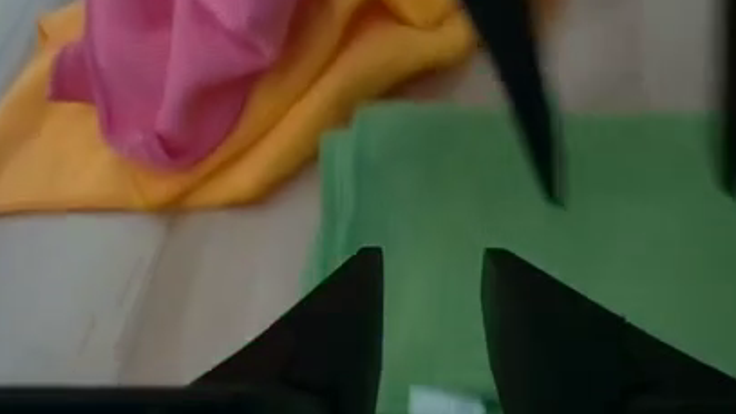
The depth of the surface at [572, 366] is 6.8 centimeters.
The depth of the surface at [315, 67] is 23.8 centimeters.
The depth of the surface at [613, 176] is 20.9 centimeters.
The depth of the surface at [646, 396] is 5.7 centimeters.
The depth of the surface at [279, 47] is 23.2 centimeters.
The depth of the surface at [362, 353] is 7.3 centimeters.
